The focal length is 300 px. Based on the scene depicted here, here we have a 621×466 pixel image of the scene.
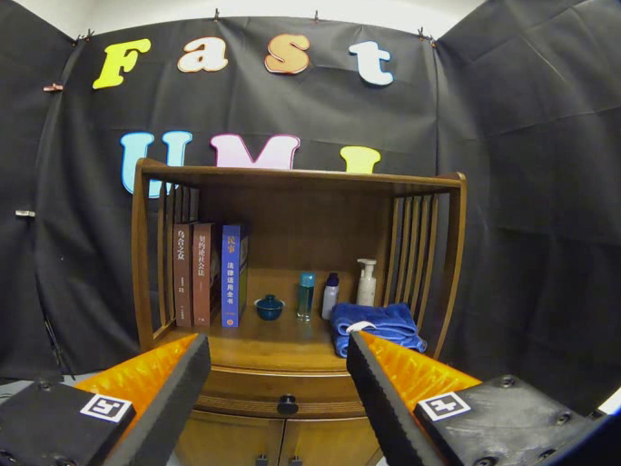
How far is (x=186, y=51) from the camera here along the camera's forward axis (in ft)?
3.291

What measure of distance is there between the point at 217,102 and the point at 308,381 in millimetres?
1130

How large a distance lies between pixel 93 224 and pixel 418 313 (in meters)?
1.216

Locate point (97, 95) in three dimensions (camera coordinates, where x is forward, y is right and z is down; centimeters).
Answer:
(95.9, -96.0, -71.2)

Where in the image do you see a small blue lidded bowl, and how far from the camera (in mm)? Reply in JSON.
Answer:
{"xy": [270, 307], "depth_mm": 677}

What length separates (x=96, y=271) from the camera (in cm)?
103.5

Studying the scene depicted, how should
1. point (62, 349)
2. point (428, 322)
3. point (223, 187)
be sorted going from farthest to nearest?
point (62, 349) > point (223, 187) > point (428, 322)

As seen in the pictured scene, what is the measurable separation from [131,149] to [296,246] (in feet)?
2.757

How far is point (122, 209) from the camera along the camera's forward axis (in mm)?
1015

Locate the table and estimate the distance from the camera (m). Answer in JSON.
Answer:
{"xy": [273, 348], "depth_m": 0.543}

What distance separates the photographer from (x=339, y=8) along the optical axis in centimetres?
108.7

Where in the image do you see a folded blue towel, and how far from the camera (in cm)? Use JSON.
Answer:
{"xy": [380, 328], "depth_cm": 53.4}

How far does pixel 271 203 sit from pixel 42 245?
1.090 m

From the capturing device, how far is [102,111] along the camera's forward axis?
0.971 meters

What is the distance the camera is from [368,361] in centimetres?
11.5

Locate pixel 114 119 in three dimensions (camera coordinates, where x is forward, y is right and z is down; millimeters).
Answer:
(985, -830, -553)

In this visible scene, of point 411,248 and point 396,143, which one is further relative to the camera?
point 396,143

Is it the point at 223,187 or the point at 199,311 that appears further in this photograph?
the point at 223,187

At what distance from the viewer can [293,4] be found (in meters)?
1.060

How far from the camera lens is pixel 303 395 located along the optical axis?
45.7 centimetres
